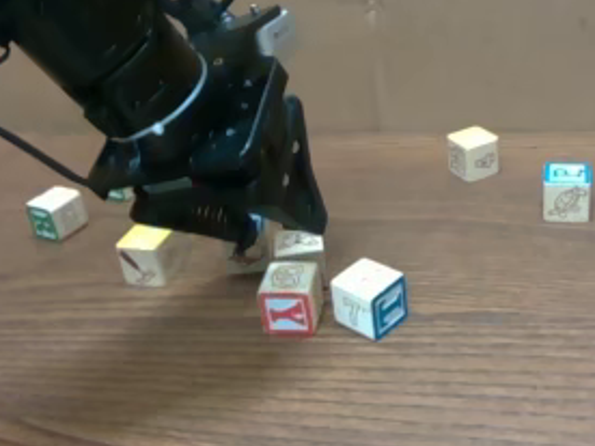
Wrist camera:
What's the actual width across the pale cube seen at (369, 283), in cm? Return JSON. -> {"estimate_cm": 4.1}
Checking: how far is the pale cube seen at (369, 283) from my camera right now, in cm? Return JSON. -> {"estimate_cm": 39.0}
